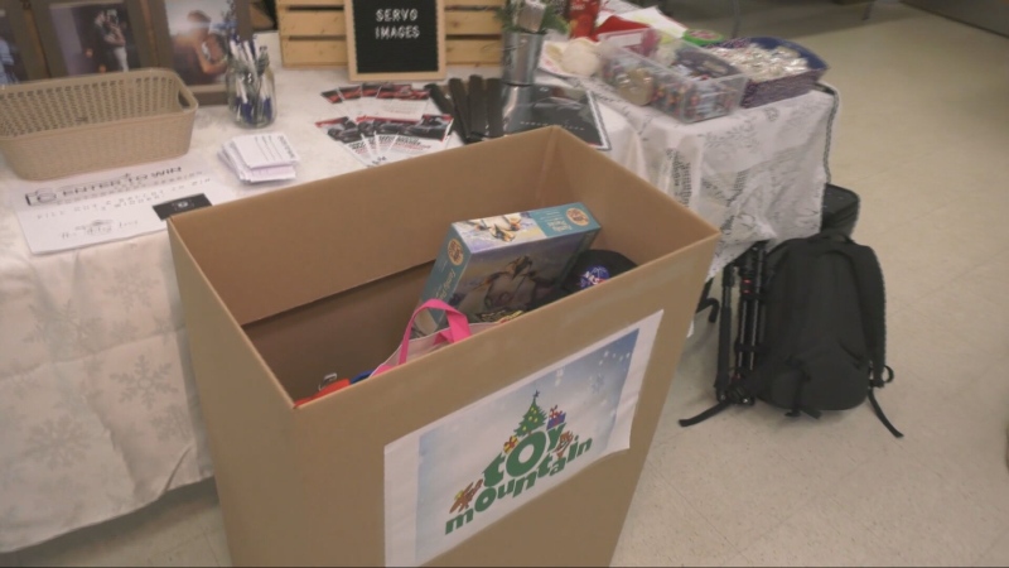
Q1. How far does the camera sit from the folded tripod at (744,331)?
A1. About 2.42 meters.

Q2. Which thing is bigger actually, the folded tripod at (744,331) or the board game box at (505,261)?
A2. It's the folded tripod.

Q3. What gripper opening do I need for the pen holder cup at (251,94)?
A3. That'd be about 0.10 meters.

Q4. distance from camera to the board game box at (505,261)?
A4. Roughly 1.65 meters.

